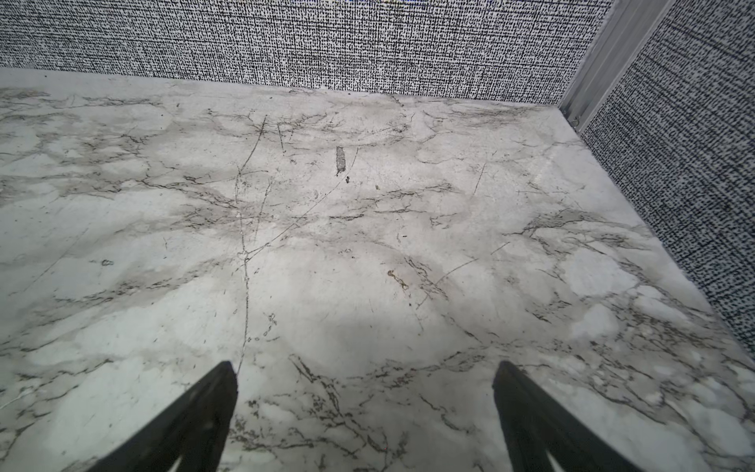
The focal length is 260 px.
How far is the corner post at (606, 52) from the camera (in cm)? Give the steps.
Physical span ≈ 5.3 cm
Edge pixels: (593, 43), (628, 67)
Span in the image = √((628 − 593)² + (67 − 43)²) = 42 px
Depth = focal length × physical span / span in the image = 260 × 5.3 / 42 = 32.8 cm
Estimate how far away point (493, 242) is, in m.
0.222
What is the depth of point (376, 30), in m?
0.364
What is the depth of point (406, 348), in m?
0.168
